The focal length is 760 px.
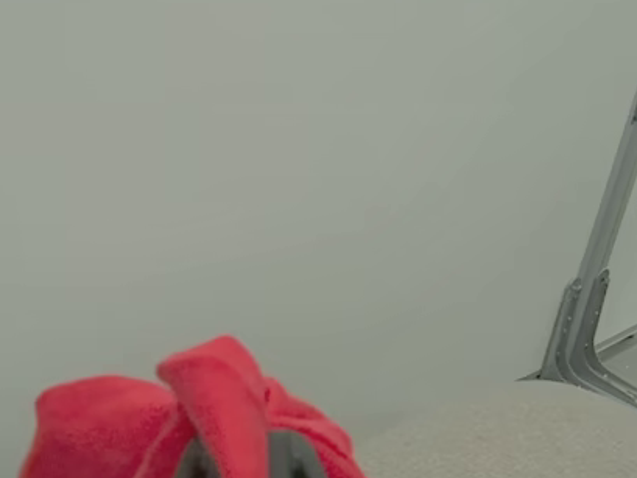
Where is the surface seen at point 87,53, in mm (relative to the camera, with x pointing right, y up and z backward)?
(-173, 137, -601)

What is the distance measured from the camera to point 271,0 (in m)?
0.700

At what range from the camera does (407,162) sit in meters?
0.815

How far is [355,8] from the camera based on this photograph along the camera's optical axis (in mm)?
717

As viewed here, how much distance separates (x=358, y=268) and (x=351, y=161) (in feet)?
0.398

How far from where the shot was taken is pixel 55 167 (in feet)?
1.987

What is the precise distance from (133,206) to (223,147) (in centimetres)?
10.1

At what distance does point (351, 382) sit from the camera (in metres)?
0.912

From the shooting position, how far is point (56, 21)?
0.580m

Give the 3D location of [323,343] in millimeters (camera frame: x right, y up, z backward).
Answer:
(5, -116, -859)

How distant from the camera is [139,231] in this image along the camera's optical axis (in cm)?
67.5

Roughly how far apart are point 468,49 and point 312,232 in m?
0.226

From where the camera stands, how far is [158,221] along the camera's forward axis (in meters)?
0.686

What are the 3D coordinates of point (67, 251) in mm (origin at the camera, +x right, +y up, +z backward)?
(-207, -9, -633)

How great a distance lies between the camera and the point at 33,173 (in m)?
0.596
